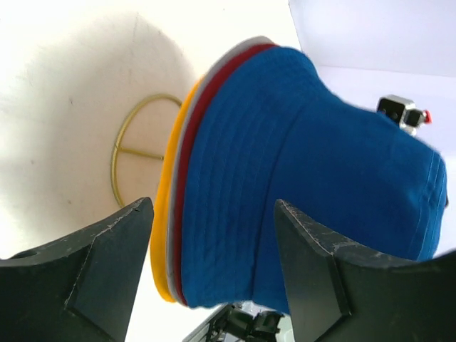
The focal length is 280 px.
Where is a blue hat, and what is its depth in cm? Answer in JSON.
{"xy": [278, 137], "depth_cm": 17.8}
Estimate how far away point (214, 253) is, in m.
0.17
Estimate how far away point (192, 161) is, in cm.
16.8
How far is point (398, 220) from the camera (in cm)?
15.6
